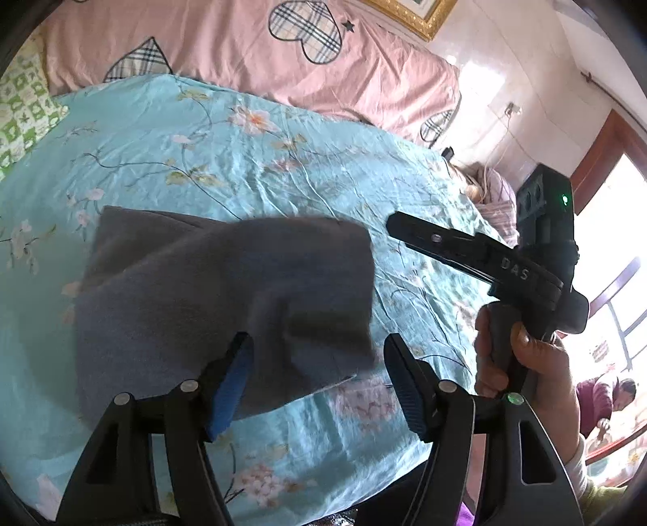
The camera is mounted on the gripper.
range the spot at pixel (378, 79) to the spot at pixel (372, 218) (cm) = 48.9
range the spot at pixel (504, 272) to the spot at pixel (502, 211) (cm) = 141.6
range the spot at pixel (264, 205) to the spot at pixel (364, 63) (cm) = 53.9
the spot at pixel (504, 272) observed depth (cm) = 11.1
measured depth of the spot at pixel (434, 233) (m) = 0.142
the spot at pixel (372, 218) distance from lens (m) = 0.366
